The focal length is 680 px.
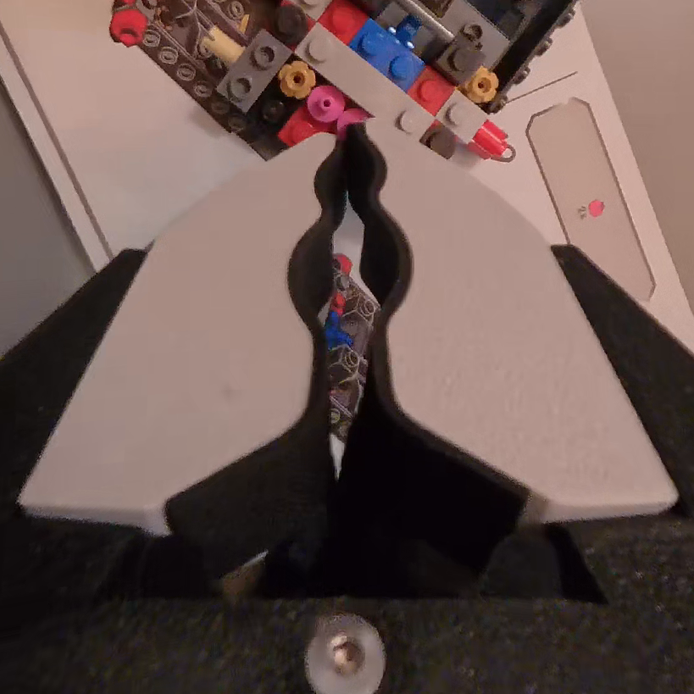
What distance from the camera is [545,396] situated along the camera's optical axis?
0.077 meters

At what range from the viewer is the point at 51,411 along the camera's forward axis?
0.077 meters

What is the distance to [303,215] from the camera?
0.100 metres

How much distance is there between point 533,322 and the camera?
0.276ft

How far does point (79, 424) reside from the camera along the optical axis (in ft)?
0.247

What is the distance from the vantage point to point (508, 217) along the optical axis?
0.098 m

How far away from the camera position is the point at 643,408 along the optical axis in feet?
0.248

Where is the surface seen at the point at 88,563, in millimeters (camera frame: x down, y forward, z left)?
(17, 66, 22)

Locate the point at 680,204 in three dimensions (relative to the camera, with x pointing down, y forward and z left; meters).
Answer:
(-0.038, 0.168, -0.085)

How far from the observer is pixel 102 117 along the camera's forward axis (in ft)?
0.471

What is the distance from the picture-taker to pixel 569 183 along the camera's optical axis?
16.2 centimetres

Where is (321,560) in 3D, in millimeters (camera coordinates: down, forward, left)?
(48, 184, 6)
